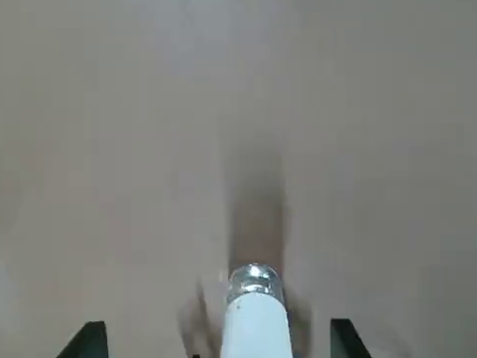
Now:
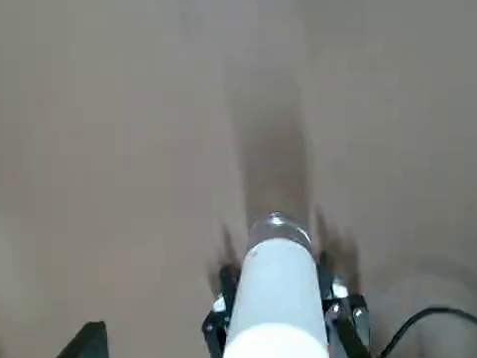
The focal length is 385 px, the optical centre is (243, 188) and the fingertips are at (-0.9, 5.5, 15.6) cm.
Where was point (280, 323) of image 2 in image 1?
out of view
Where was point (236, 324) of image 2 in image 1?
out of view
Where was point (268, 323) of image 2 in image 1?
out of view
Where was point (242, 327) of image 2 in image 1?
out of view
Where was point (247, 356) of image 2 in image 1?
out of view
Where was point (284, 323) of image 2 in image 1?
out of view
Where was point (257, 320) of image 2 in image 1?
out of view
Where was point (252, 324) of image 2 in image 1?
out of view
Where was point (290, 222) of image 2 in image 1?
[268, 276]
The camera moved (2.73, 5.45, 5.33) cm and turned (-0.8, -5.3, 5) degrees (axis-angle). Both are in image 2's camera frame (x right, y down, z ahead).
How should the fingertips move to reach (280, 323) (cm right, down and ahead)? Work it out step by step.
Match in image 1: out of view, so can't triangulate
Depth by eye ~ 19.0 cm
Right of the camera = (x - centre x) * depth / focal length = (280 - 243) * 19.0 / 385 = 1.8 cm
Down from the camera = (y - centre y) * depth / focal length = (323 - 188) * 19.0 / 385 = 6.7 cm
From the fingertips = (right, down, depth) - fingertips = (1.8, 6.7, 19.0) - (-0.9, 5.5, 15.6) = (2.7, 1.2, 3.4) cm
Would closing now pinch that exact spot? no
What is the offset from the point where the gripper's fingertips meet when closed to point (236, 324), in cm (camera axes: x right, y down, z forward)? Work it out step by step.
Match in image 1: out of view, so can't triangulate
Depth by eye ~ 20.6 cm
Right of the camera = (x - centre x) * depth / focal length = (236 - 243) * 20.6 / 385 = -0.4 cm
Down from the camera = (y - centre y) * depth / focal length = (324 - 188) * 20.6 / 385 = 7.3 cm
From the fingertips = (right, down, depth) - fingertips = (-0.4, 7.3, 20.6) - (-0.9, 5.5, 15.6) = (0.5, 1.8, 5.0) cm
Would closing now pinch that exact spot? no
